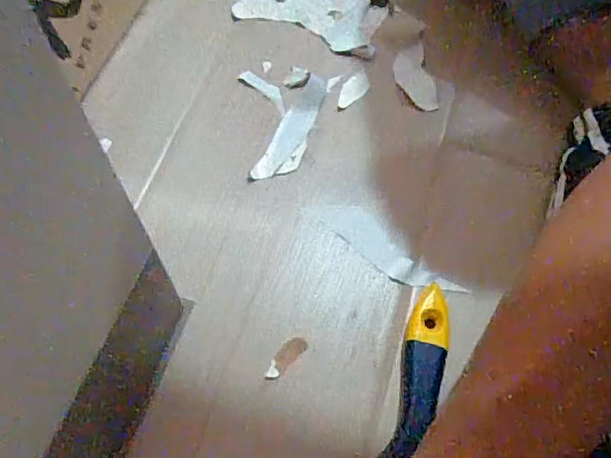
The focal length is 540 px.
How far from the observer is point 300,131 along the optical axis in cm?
43.0

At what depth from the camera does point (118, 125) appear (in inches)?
16.59

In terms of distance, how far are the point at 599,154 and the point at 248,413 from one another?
0.297 meters

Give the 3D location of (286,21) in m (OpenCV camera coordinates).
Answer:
(-0.016, -0.180, 0.472)

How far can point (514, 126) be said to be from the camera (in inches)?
16.80

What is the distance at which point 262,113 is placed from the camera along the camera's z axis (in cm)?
44.0

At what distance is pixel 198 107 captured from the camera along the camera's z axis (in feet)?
1.437

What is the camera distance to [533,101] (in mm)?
426

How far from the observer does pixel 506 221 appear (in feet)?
1.283

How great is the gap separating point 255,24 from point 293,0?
0.139ft

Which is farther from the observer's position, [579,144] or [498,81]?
[498,81]

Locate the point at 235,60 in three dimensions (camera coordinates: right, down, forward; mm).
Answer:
(-58, -140, 453)

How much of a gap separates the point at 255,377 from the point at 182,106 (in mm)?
220

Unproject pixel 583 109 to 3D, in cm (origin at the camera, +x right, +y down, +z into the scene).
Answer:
(21.1, -9.0, 40.4)

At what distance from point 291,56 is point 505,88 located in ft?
0.583

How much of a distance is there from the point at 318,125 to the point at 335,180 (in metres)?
0.050

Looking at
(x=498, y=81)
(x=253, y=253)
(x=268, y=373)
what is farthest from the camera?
(x=498, y=81)

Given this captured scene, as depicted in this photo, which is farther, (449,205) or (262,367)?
(449,205)

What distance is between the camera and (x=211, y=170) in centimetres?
41.7

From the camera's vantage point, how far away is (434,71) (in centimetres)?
45.8

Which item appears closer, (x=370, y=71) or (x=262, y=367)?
(x=262, y=367)

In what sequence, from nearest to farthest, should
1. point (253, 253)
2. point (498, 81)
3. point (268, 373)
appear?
point (268, 373)
point (253, 253)
point (498, 81)

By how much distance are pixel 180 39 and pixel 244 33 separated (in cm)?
5.4
